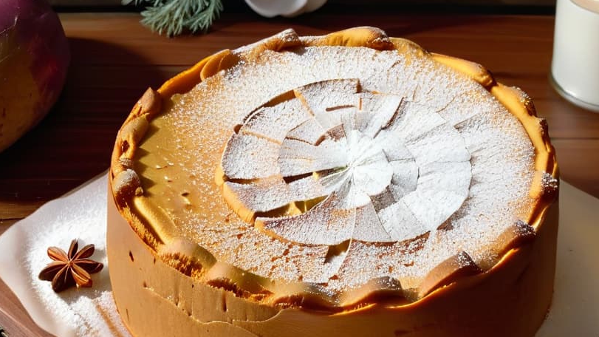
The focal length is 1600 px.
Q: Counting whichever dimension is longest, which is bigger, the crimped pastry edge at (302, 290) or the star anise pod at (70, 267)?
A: crimped pastry edge
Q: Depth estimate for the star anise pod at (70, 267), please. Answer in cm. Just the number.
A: 80.8
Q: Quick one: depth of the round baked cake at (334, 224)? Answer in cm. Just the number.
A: 74.2
